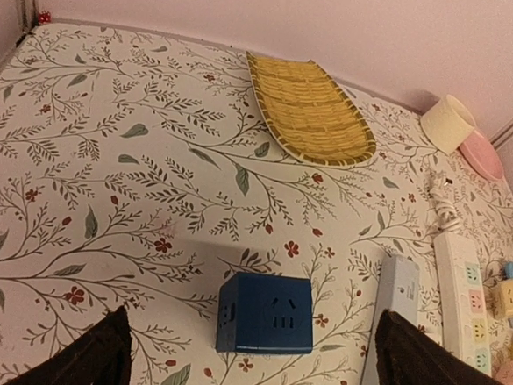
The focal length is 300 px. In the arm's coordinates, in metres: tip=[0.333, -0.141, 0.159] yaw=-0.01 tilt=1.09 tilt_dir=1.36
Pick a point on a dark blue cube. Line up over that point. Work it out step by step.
Dark blue cube: at (264, 310)
Going straight down, the gripper lands at: (187, 347)
Error right in the image ≈ 0.043 m
Error up in the image ≈ 0.026 m
Image right, in the arm's axes = (cos(yaw), sin(yaw)) = (cos(-0.01), sin(-0.01)) = (1.000, -0.010)
Image up, in the arm's axes = (-sin(yaw), cos(yaw)) = (0.010, 1.000)
Move = error right × image right + error up × image up = 0.043 × (1.000, -0.010) + 0.026 × (0.010, 1.000) = (0.043, 0.026) m
Goal = tip + move = (0.333, -0.141) + (0.043, 0.026) = (0.376, -0.115) m
Distance to move = √(0.043² + 0.026²) = 0.050 m
Lined up to begin with (within 0.02 m)? 0.050 ≥ 0.02, so no
